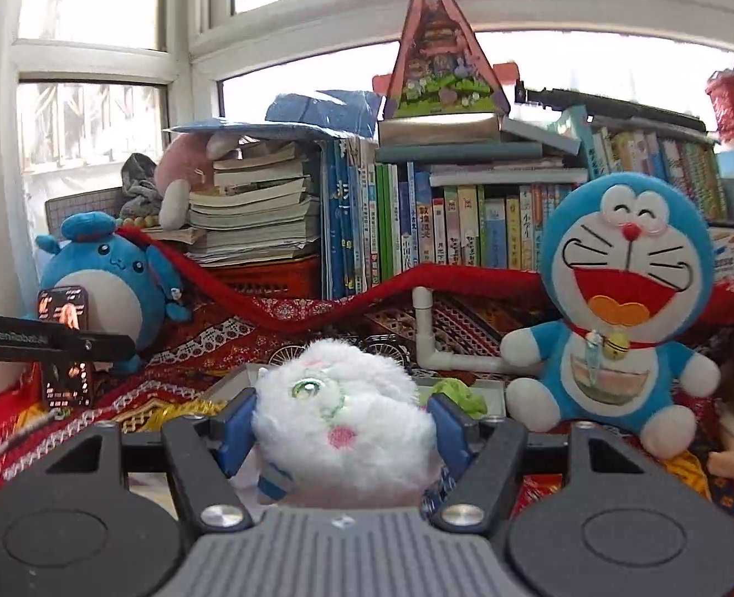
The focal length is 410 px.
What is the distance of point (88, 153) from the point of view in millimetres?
595

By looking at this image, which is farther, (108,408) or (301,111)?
(301,111)

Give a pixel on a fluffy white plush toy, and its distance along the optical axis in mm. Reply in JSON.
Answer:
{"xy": [344, 422], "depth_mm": 116}

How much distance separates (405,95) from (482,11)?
0.236 m

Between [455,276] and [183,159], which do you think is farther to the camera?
[183,159]

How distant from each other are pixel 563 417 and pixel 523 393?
5.3cm

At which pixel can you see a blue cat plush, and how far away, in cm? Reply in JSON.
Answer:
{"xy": [621, 311], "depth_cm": 30.0}

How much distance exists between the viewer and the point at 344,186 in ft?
1.687

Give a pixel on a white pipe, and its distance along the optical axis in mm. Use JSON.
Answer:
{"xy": [427, 333], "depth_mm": 512}

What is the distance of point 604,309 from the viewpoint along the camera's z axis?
1.015 ft

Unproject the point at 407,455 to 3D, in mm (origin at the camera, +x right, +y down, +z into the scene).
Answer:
(12, 45, 113)

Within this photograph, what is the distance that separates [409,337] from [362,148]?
0.257 meters

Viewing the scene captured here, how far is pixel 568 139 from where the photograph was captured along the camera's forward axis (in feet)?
1.459

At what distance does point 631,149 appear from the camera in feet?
1.461

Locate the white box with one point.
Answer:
(488, 386)

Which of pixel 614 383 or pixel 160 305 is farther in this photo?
pixel 160 305

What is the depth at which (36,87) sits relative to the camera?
0.460m

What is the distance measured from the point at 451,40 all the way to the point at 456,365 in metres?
0.462

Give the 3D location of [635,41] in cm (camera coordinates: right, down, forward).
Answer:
(46.7, -43.6, 49.1)

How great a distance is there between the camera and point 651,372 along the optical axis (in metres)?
0.302

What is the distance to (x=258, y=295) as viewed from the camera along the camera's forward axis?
576 mm
